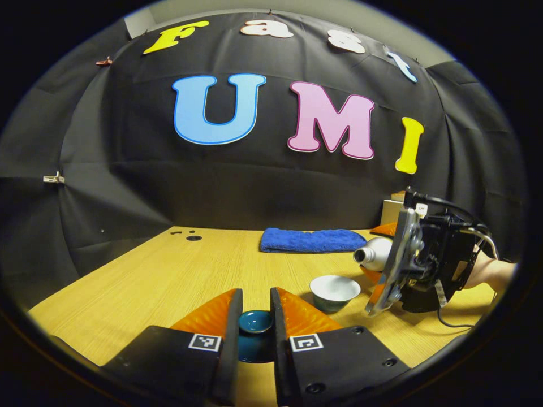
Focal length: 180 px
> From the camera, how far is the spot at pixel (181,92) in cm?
46
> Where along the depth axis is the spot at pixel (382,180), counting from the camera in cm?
68
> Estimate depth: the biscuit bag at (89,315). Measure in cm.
biscuit bag not visible
